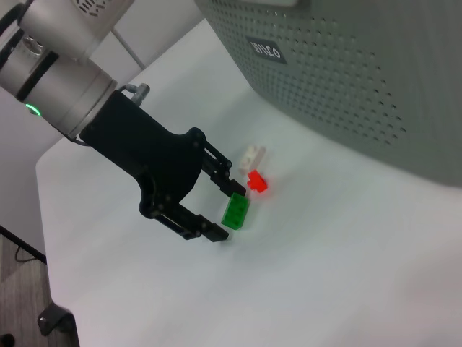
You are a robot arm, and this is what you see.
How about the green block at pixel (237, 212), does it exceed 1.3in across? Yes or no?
No
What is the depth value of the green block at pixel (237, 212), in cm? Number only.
39.7
